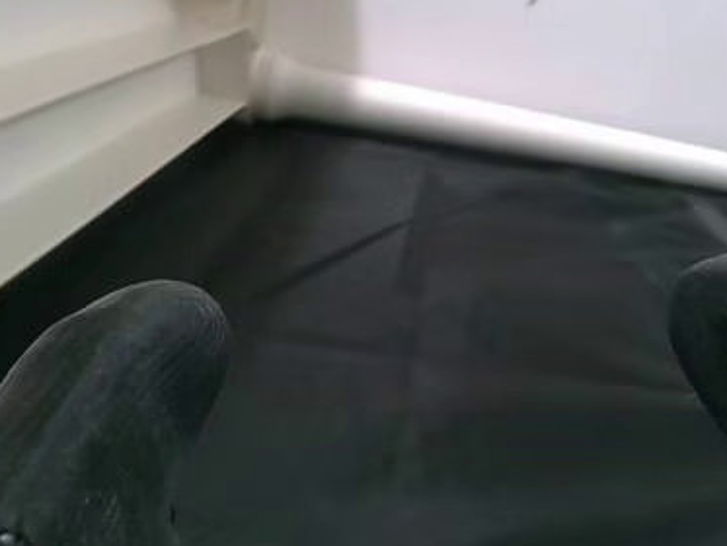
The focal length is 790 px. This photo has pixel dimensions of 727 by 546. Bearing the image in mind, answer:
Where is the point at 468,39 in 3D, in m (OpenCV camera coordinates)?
(0.072, -0.162, 0.538)

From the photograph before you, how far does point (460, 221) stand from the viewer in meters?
0.393

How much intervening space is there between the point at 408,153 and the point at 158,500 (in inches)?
16.92

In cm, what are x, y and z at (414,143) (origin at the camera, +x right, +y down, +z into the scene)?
(3.3, -8.7, 52.2)

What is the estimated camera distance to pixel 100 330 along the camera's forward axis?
0.261 feet

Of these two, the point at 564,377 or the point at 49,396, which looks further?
the point at 564,377

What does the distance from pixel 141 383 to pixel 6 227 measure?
0.783 feet

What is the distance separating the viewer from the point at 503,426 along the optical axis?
23.1cm

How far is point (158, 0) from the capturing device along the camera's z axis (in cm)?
38.2

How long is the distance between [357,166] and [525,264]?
142mm

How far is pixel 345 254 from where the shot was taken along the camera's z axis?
0.335 meters

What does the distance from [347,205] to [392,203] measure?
2.6 centimetres

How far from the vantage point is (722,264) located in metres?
0.095

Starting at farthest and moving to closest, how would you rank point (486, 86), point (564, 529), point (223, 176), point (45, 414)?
point (486, 86) > point (223, 176) > point (564, 529) > point (45, 414)

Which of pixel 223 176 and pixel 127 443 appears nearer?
pixel 127 443

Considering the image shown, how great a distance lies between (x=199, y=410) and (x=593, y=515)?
0.451ft

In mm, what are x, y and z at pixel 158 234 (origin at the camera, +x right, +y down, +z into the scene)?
(-83, -16, 322)

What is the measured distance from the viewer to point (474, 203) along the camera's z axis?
42.2cm

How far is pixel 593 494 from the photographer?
206mm

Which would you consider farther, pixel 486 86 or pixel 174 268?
pixel 486 86

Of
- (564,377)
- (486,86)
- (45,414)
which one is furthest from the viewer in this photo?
(486,86)

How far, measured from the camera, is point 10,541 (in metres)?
0.059

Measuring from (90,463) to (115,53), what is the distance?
300 millimetres
